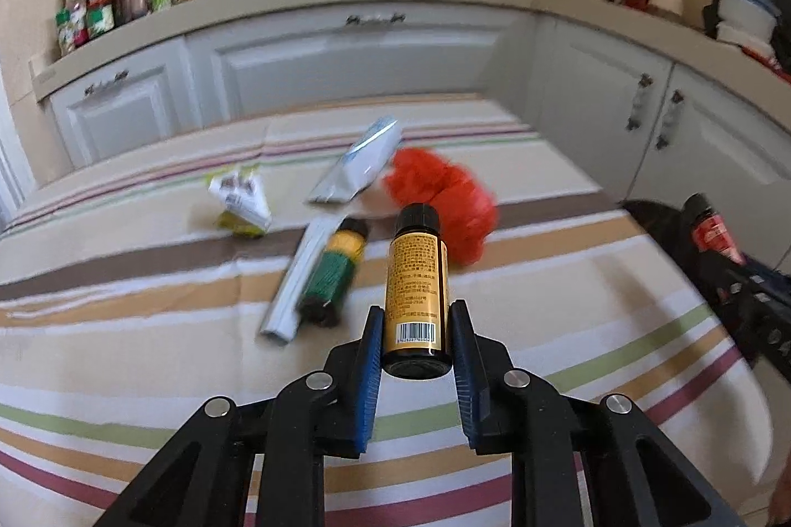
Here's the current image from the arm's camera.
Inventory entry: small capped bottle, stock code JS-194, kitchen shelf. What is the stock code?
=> The stock code is JS-194.
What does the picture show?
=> A black gripper holds a small bottle above a table with a striped cloth, with a few other small items on it and pale cabinets behind.
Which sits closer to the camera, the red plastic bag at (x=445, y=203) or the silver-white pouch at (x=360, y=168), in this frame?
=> red plastic bag
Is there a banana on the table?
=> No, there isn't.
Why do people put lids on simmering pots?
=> A lid keeps heat and steam in, so food cooks faster and uses less energy.
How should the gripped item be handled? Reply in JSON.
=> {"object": "small bottle", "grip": "from both sides, gently but firmly", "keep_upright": true, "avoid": "squeezing too hard or dropping it"}
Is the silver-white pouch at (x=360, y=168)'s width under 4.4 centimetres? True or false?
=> True
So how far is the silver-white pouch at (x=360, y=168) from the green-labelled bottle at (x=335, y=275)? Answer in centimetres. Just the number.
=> 11.0
